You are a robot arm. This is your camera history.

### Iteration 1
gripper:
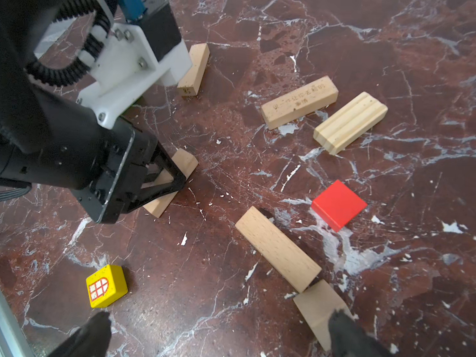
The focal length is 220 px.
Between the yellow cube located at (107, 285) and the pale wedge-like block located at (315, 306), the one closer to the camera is the pale wedge-like block.

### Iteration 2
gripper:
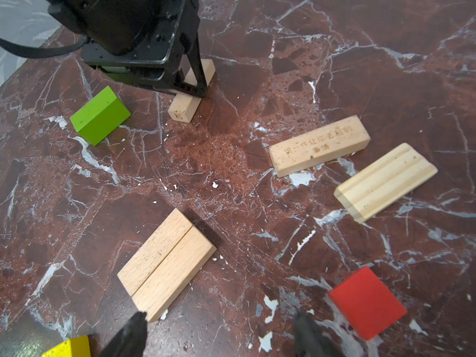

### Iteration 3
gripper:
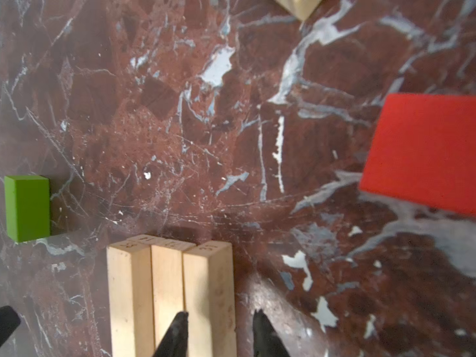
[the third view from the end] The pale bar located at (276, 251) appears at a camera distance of 19 centimeters.
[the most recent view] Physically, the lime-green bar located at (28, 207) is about 6 centimeters in length.
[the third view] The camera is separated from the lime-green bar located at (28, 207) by 22 centimeters.
